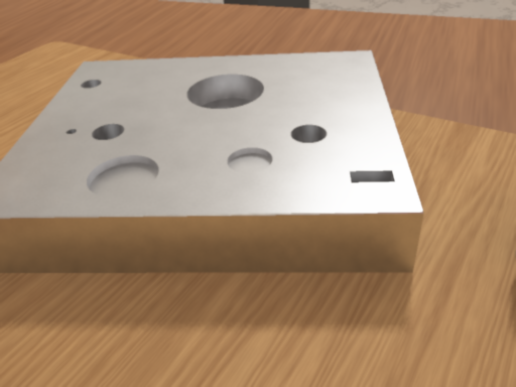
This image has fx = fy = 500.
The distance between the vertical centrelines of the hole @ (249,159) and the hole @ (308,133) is 34 mm.
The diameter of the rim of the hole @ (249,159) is 21 mm.
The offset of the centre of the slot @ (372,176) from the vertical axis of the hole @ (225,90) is 110 mm.
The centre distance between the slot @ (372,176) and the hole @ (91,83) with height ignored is 183 mm.
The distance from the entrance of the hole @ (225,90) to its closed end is 16 mm.
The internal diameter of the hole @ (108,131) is 16 mm.
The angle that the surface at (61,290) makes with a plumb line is 90°.
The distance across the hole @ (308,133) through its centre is 17 mm.
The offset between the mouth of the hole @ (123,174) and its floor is 4 mm.
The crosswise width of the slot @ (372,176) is 9 mm.
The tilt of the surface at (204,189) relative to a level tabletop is 0°.
